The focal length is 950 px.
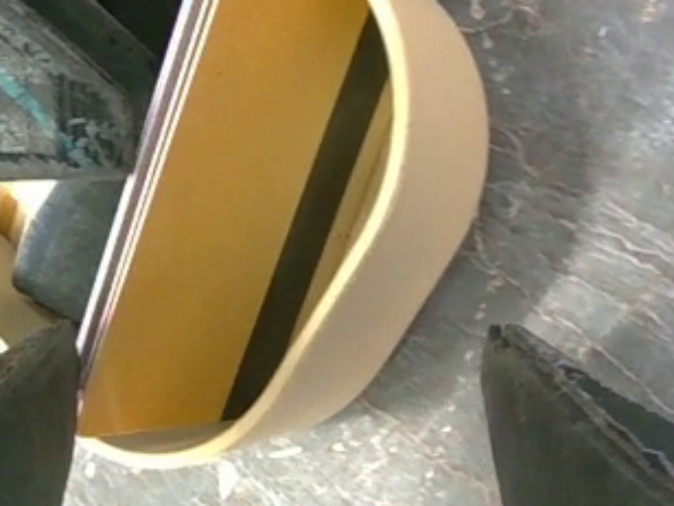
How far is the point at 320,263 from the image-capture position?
182mm

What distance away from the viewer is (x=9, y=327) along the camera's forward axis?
0.622ft

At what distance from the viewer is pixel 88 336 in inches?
6.15

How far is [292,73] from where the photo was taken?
0.16 m

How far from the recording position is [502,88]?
180 mm

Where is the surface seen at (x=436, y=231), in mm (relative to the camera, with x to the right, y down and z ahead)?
(17, -4, 161)

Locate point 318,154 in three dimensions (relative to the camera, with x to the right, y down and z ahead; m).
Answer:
(-0.004, -0.018, 0.172)

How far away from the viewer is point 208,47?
147 millimetres

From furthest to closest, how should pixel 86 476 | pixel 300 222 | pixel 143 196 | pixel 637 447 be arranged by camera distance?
1. pixel 86 476
2. pixel 300 222
3. pixel 143 196
4. pixel 637 447

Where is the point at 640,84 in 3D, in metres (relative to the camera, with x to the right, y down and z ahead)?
(0.052, -0.029, 0.167)

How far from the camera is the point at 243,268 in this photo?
0.17m

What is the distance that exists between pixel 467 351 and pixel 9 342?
9.0cm

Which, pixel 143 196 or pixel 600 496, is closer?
pixel 600 496

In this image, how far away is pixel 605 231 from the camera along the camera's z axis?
0.556 feet

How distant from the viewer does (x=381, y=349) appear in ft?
0.57

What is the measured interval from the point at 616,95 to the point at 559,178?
0.058 ft

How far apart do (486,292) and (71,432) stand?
81 mm

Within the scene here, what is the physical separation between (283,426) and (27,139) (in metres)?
0.07

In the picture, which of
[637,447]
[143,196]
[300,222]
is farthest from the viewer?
[300,222]

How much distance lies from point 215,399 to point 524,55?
8.7 centimetres

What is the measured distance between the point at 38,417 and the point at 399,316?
71mm

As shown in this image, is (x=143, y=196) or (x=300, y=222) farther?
(x=300, y=222)

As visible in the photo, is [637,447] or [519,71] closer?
[637,447]
